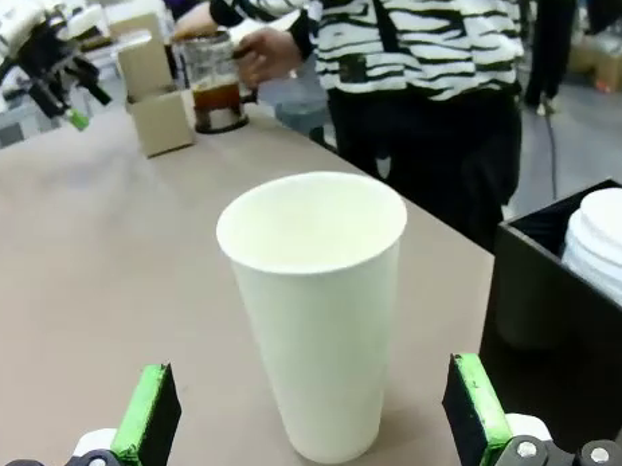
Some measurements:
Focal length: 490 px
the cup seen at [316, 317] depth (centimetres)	20.9
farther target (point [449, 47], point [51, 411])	point [449, 47]
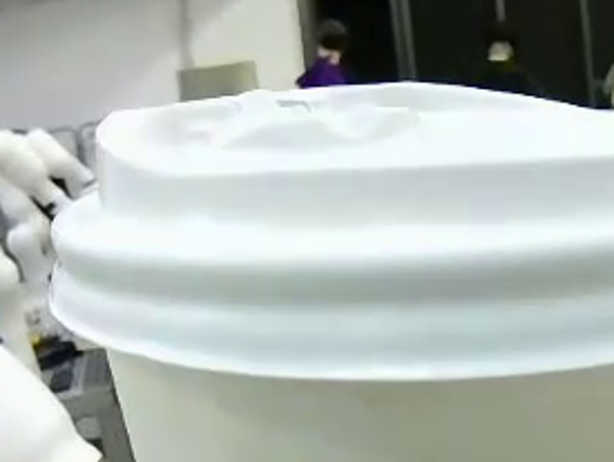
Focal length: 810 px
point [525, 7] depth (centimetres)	656.0
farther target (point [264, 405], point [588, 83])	point [588, 83]
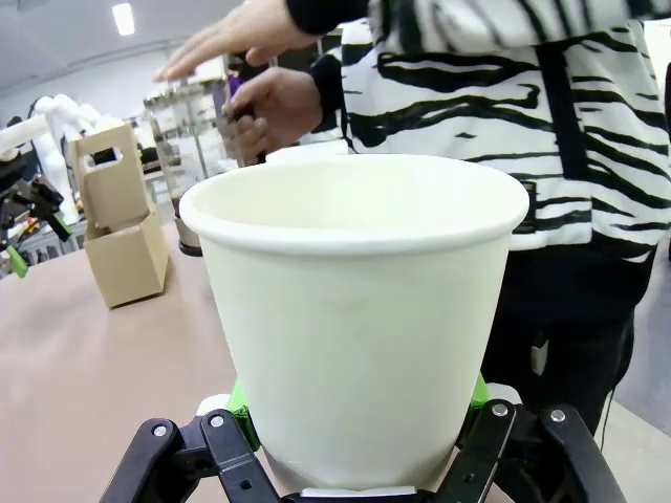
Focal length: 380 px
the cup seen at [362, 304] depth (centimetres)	6.6
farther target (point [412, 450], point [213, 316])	point [213, 316]
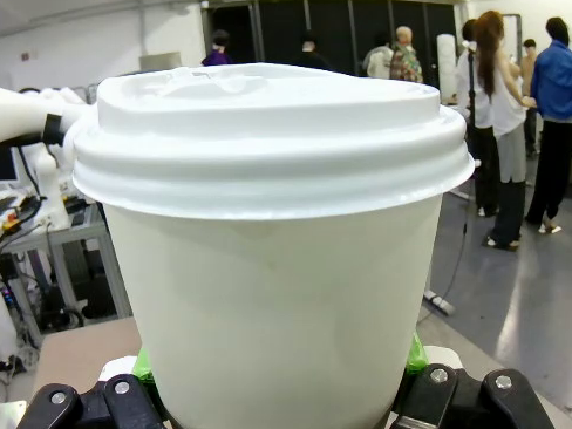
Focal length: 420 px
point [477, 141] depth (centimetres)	300.3
